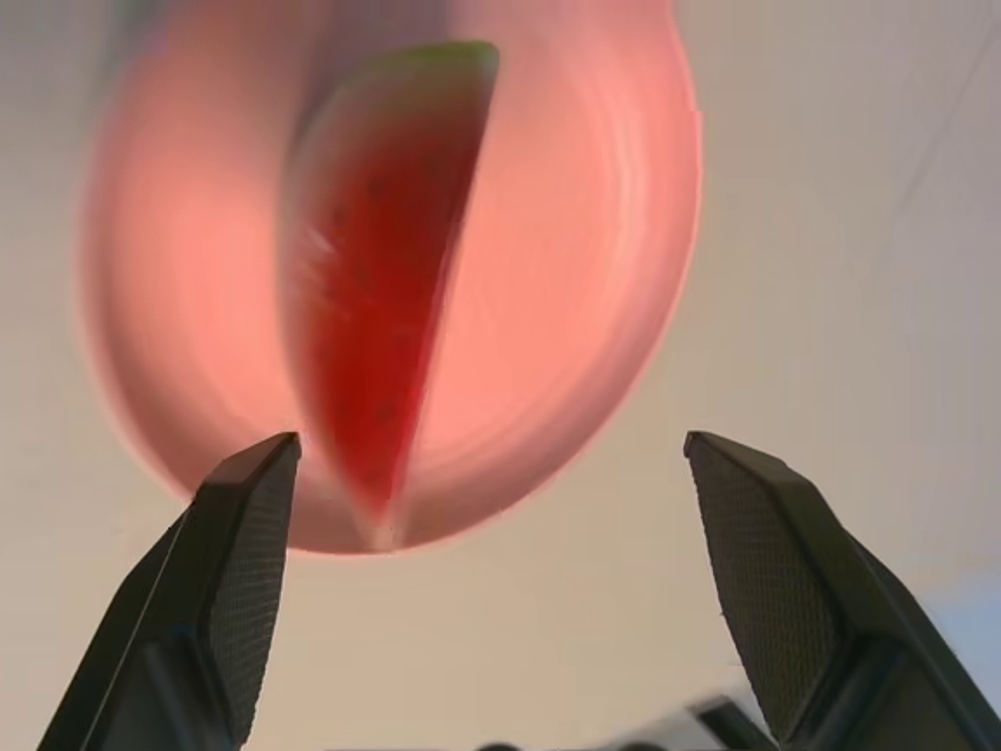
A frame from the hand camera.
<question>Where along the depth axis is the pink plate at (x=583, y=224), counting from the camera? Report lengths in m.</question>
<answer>0.236 m</answer>
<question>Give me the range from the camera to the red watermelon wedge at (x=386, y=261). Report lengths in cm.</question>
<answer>21.0 cm</answer>
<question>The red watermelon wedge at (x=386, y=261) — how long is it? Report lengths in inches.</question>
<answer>4.8 in</answer>
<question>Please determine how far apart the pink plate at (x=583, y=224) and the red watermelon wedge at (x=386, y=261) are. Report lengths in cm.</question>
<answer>7.4 cm</answer>
